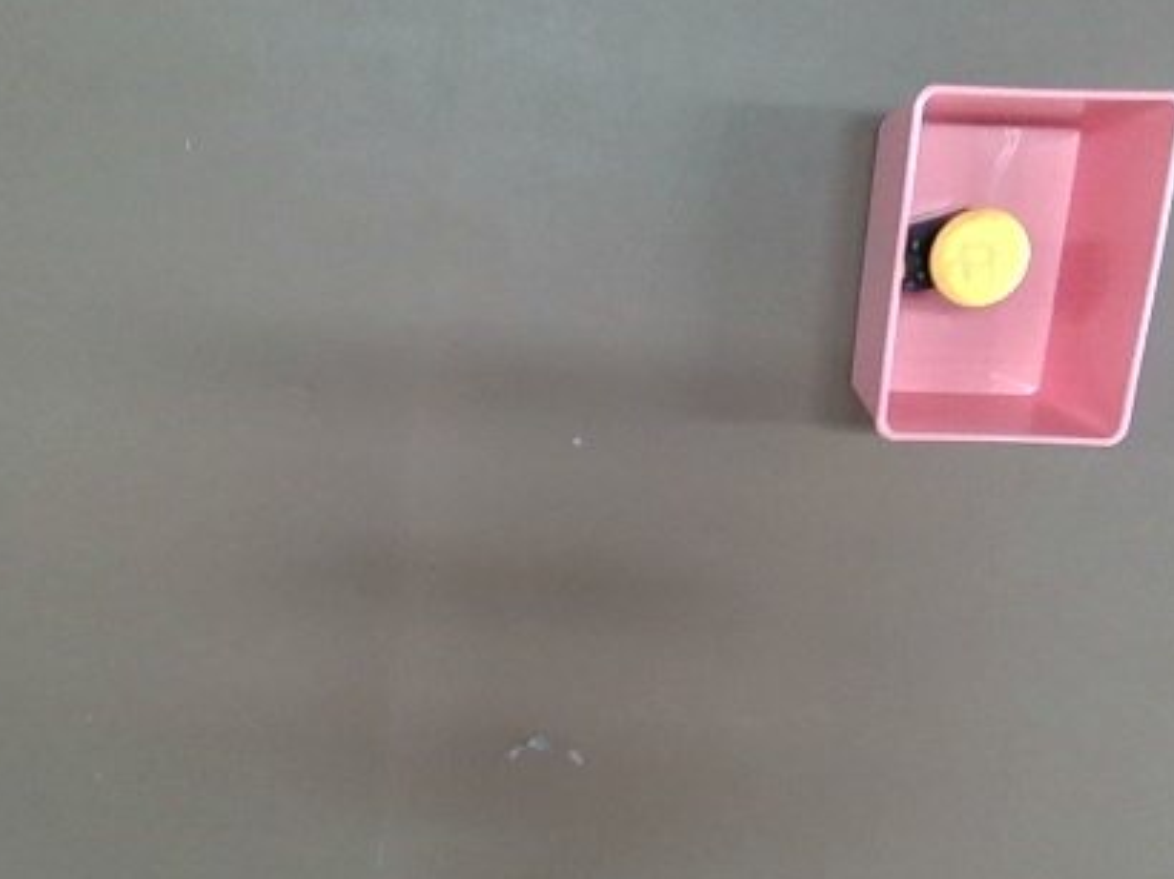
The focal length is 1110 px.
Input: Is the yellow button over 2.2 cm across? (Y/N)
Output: Y.
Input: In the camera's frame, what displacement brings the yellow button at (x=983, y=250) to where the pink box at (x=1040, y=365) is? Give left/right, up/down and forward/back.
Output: 6.8 cm to the right; 3.2 cm down; 9.3 cm forward.
